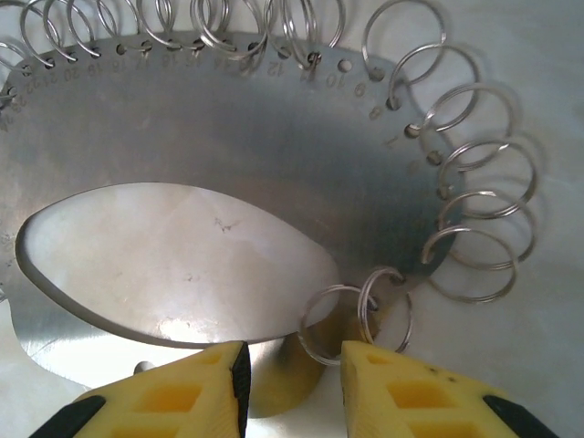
Tell which is farther away: the spot at (523, 73) or the spot at (171, 229). Reply in plain English. The spot at (171, 229) sits farther back.
Depth reading at the spot at (459, 240), in inches? Reply in plain English. Approximately 3.9 inches.
Quick one: depth of the spot at (511, 134), in inches? Reply in plain English. Depth: 3.8 inches.
Give an estimate of the distance between the spot at (459, 240) and the spot at (171, 229). (Unit: inches) Reply in plain English. approx 3.4 inches
